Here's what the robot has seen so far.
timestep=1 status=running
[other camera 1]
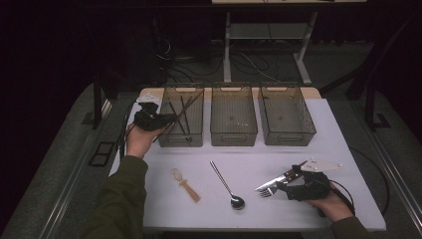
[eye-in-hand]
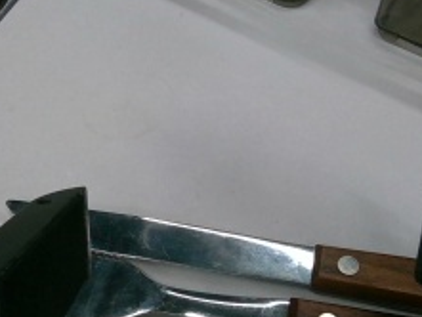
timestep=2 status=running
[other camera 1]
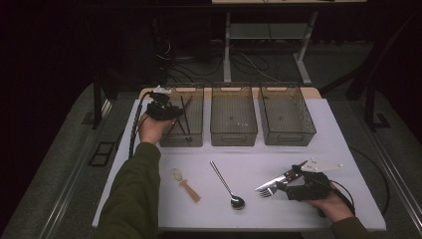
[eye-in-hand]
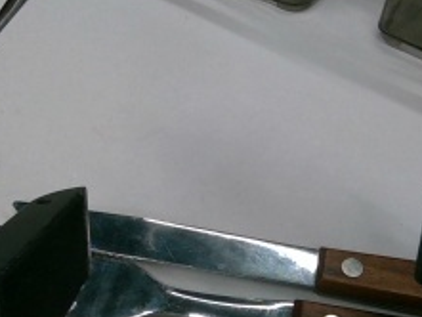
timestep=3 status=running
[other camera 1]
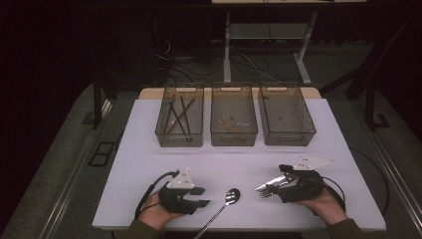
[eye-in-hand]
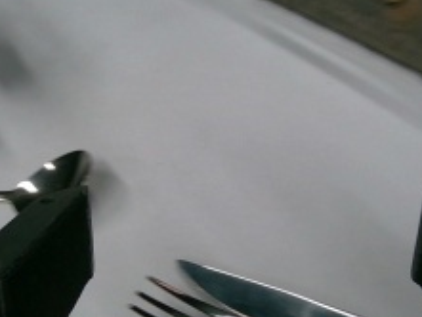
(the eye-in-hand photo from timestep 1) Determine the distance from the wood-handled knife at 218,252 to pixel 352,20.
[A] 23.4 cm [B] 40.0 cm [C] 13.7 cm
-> C
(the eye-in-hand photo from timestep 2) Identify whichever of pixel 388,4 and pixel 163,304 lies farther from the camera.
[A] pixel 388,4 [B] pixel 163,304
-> A
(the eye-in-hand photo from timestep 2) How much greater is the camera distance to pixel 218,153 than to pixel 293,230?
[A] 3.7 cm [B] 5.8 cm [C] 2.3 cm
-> C
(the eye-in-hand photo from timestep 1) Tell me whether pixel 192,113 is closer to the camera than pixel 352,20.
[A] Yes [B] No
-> A
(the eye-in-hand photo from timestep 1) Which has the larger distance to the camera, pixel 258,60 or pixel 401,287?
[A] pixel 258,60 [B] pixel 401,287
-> A
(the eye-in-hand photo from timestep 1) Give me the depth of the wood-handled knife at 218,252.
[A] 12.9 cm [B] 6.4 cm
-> A
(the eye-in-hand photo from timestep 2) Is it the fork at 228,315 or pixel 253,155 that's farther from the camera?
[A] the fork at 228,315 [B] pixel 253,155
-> B
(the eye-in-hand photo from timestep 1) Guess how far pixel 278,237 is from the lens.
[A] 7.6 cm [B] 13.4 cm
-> B
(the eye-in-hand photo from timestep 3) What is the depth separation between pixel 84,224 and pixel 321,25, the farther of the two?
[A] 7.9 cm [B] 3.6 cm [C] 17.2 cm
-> C
